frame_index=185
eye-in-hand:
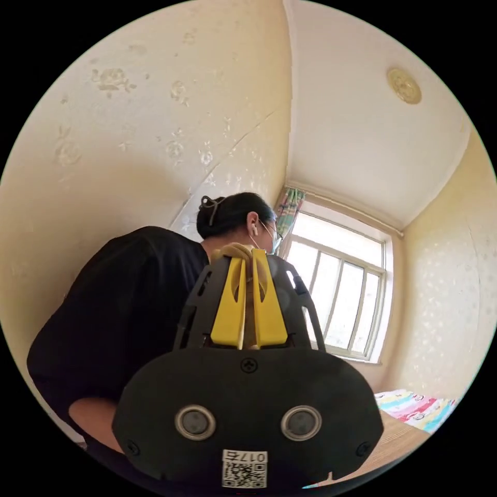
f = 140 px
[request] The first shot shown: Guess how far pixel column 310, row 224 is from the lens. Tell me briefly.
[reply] Estimated at 2.42 meters.
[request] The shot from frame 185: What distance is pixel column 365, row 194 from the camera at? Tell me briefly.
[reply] Looks like 1.85 meters.
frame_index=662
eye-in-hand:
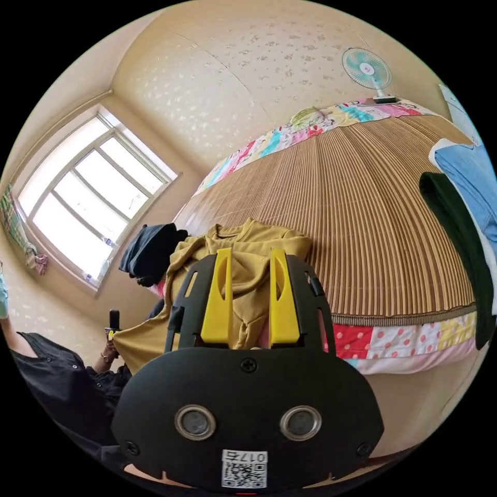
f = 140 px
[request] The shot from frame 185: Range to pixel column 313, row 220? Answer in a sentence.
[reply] I'd say 2.45 meters.
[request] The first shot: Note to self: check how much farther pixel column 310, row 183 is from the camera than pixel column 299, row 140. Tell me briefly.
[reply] About 0.62 meters.
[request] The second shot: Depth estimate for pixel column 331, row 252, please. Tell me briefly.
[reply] Roughly 0.23 meters from the viewpoint.
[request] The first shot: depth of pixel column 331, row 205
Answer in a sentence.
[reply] It's roughly 2.19 meters from the lens.
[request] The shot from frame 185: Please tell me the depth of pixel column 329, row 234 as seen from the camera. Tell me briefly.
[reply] 2.31 meters or so.
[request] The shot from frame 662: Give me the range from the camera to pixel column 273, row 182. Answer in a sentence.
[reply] It's about 0.53 meters away.
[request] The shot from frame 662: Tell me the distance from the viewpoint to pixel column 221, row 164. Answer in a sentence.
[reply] The depth is 1.60 meters.
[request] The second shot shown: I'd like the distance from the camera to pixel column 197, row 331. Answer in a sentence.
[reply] The camera is 0.06 meters from pixel column 197, row 331.
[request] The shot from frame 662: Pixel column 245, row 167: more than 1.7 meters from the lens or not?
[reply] Nope.
